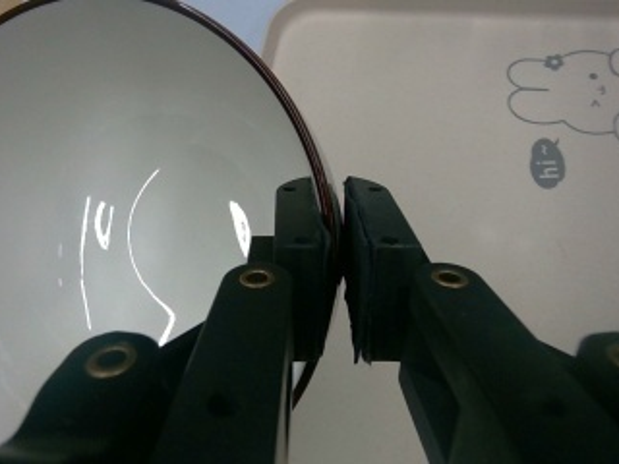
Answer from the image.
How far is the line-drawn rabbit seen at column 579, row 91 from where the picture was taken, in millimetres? 254
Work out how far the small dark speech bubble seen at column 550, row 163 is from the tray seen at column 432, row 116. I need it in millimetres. 72
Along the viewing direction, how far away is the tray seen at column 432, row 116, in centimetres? 26.1
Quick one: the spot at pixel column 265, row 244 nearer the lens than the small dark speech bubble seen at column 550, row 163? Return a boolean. True
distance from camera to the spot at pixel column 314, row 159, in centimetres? 10.7
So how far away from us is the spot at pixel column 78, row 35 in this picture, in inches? 4.7
